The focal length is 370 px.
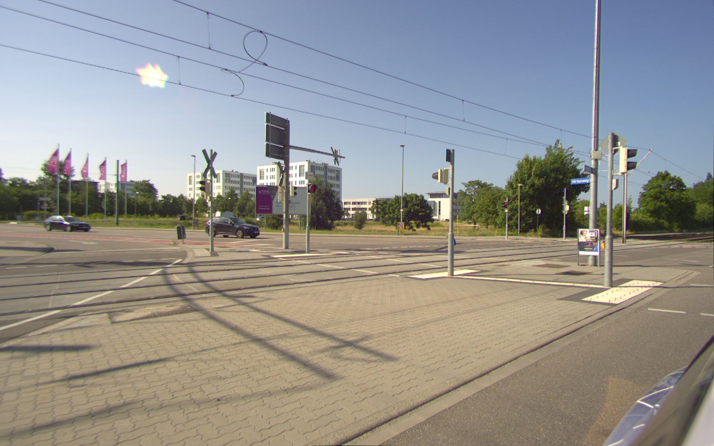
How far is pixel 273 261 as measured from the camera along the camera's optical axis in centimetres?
1350

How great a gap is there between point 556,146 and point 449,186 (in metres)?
38.6

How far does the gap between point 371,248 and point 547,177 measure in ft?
100

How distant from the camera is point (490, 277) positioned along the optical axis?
9.93m

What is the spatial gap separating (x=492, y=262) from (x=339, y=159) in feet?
47.1

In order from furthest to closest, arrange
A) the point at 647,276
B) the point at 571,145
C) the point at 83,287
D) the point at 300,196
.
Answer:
the point at 300,196 > the point at 571,145 > the point at 647,276 > the point at 83,287

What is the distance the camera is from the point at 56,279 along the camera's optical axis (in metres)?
9.14

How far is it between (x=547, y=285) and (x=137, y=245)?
1966 cm

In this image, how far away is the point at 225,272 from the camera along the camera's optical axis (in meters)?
10.6

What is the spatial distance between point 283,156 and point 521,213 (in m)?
30.5

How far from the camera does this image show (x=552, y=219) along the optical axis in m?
43.3

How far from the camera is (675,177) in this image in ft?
233

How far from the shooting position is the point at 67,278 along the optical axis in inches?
366

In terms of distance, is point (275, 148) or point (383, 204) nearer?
point (275, 148)

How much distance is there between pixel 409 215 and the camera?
60712mm

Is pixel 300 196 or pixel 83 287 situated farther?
pixel 300 196

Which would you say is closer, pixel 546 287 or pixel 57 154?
pixel 546 287

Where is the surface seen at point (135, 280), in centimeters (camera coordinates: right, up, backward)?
(-536, -148, -915)

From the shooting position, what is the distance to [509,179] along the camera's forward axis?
43092 mm

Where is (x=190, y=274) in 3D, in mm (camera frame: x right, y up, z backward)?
(-4442, -1471, -10122)

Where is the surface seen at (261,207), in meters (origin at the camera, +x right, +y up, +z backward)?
(-12.94, 1.60, -52.40)

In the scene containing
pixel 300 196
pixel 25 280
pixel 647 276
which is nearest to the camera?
pixel 25 280

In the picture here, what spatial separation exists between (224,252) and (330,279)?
8215mm
